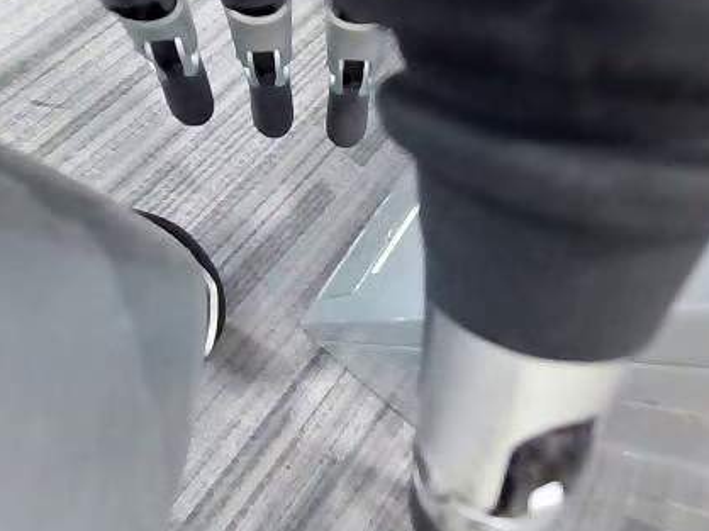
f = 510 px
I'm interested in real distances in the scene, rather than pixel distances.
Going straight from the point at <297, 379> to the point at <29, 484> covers 17 in.
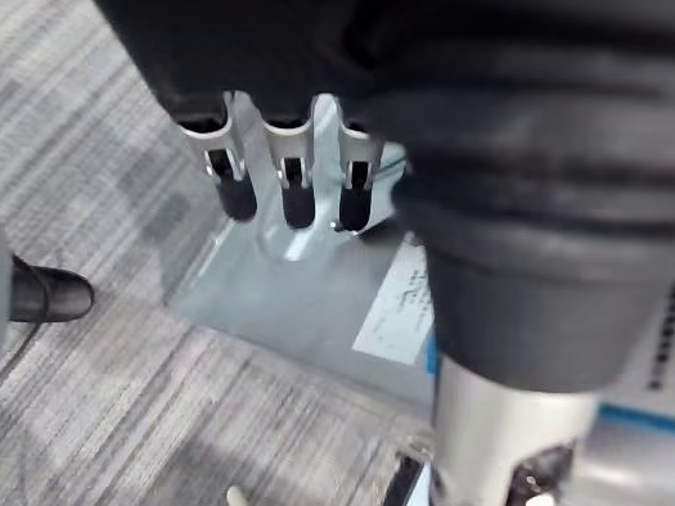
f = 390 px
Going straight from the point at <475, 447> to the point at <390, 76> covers 3 in.
